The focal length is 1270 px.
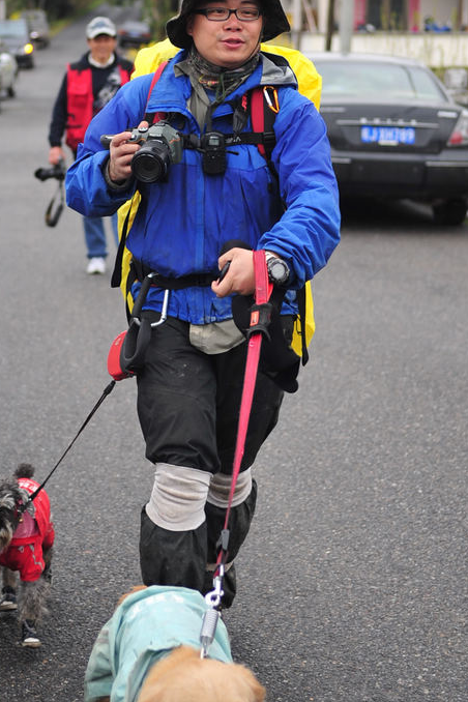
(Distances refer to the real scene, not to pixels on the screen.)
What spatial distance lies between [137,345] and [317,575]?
1.63m

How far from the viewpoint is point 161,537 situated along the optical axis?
348cm

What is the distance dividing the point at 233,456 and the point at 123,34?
5964 centimetres

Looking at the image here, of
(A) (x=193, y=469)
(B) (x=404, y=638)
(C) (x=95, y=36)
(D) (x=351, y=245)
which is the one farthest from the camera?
(D) (x=351, y=245)

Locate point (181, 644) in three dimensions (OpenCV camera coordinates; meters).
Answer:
(-0.11, 0.63, 2.69)

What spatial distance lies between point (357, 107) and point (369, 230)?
4.29ft

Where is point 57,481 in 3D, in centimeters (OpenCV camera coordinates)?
(-81, 60, 583)

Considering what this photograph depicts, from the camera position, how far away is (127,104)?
145 inches

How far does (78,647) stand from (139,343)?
1.22 meters

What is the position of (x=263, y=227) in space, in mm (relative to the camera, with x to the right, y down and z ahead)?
(83, -347, 3587)

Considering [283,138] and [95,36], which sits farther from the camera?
[95,36]

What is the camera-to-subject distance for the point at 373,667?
405 cm

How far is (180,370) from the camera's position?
352 centimetres

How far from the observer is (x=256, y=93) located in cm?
353

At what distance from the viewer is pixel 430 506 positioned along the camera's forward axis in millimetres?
5538

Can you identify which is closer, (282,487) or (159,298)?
(159,298)

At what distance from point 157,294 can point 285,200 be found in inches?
17.6

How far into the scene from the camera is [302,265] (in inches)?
131

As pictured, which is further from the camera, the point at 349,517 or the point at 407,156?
the point at 407,156

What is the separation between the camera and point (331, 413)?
703cm

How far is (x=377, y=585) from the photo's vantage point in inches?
185

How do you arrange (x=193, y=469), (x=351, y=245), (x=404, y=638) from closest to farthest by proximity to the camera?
(x=193, y=469), (x=404, y=638), (x=351, y=245)

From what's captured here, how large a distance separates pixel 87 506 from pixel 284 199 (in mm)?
2345
